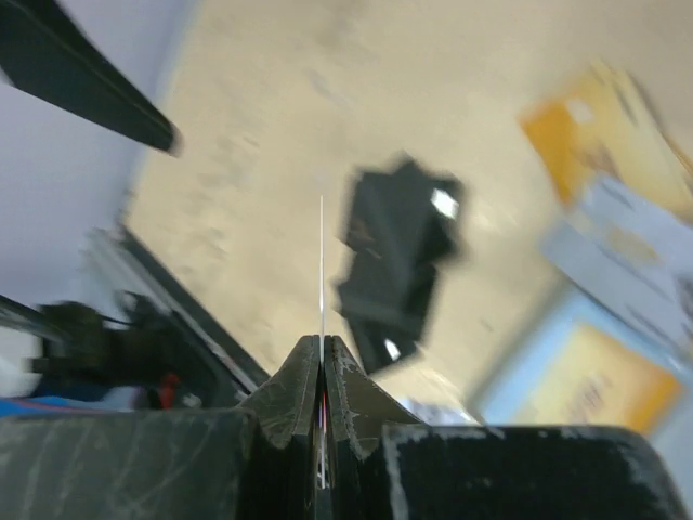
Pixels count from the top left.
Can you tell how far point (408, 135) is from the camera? 364 millimeters.
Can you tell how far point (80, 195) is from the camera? 672 millimeters.
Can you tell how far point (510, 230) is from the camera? 304 millimeters.
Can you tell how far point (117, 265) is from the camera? 648 millimeters.
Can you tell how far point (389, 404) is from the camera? 87 millimeters.
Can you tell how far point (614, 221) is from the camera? 255 millimeters.
